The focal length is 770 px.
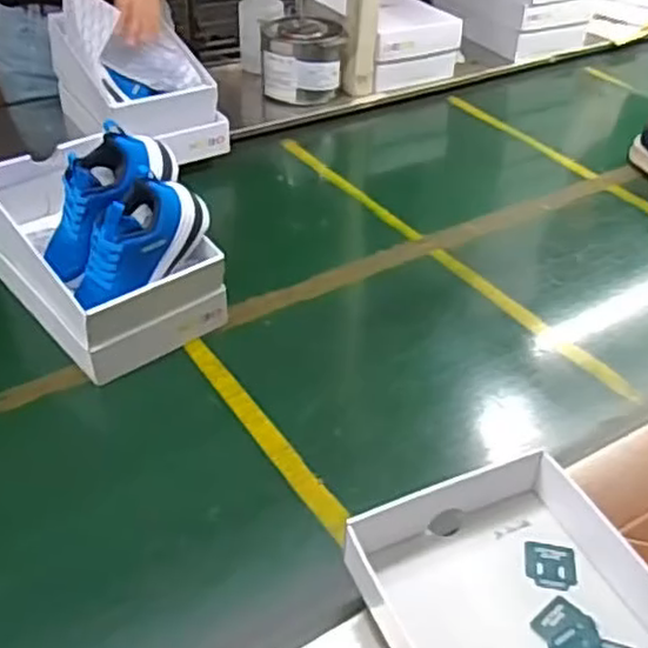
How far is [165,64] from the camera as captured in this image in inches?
45.08

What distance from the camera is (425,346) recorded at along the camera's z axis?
91.5 cm

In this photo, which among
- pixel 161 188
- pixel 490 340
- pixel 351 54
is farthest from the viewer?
pixel 351 54

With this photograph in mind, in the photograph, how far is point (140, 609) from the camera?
62.3cm

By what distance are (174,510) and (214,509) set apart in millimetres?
36

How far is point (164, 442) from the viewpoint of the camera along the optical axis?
748mm

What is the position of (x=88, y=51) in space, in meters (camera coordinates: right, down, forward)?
(-0.311, -0.360, 0.997)

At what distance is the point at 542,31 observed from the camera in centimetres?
149.4

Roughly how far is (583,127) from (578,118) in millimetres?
42

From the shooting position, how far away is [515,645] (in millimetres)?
563

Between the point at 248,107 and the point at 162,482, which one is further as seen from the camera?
the point at 248,107

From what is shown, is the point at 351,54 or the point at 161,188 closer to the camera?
the point at 161,188

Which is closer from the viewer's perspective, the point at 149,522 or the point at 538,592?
the point at 538,592

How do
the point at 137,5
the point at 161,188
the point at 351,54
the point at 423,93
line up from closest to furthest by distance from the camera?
the point at 161,188 < the point at 137,5 < the point at 351,54 < the point at 423,93

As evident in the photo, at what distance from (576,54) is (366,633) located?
1.36 meters

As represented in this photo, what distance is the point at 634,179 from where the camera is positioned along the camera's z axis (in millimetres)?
1212

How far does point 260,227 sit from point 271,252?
0.173ft

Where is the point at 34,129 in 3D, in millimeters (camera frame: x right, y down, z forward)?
(-532, -357, 1394)

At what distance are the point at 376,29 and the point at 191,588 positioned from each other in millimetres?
978

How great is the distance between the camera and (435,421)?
801 millimetres

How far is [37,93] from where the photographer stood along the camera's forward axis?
1.33 metres

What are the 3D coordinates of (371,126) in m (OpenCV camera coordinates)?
(0.086, -0.362, 1.390)

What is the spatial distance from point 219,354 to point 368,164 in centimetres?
68.8
